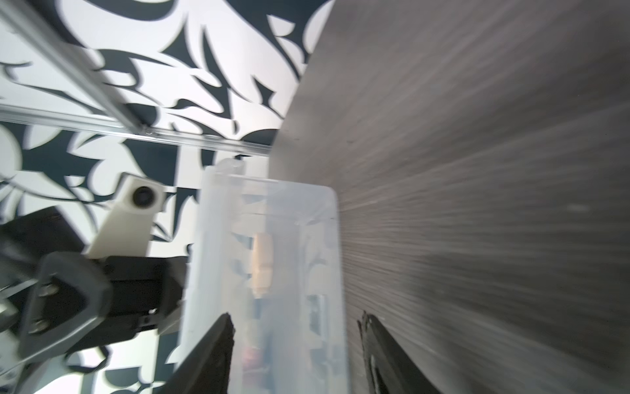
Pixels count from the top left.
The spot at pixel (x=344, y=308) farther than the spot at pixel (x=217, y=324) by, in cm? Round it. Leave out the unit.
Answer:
8
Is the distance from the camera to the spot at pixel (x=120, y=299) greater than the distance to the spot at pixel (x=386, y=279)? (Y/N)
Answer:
Y
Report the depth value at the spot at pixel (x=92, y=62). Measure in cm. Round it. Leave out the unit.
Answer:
43
